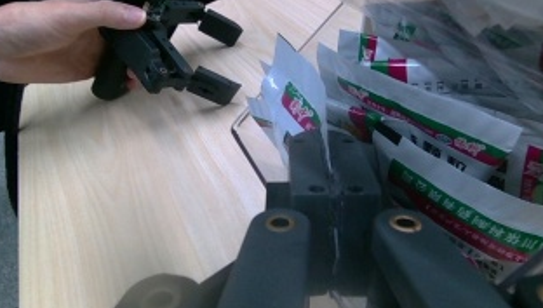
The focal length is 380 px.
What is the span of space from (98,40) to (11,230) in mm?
1216

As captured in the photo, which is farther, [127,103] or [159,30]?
[127,103]

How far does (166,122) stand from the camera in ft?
1.100

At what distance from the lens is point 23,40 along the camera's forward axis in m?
0.287

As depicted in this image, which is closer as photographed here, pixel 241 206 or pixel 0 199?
pixel 241 206

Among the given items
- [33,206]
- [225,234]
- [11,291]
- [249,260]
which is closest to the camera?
[249,260]

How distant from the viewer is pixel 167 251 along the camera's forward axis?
0.245m

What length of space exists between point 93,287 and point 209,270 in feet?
0.248

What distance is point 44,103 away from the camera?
16.05 inches

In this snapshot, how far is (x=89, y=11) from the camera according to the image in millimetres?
279

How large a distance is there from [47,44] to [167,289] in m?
0.300

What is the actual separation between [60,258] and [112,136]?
0.380 feet

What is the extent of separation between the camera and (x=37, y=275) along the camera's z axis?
0.845 feet

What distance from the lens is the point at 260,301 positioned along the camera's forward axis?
0.176 feet

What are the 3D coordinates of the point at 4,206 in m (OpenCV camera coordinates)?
(-0.932, 0.182, 1.365)

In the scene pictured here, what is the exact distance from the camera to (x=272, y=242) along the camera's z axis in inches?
2.61

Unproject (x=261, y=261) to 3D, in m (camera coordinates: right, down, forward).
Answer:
(-0.001, 0.017, 0.062)

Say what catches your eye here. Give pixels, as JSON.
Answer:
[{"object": "sachet", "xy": [294, 101]}]
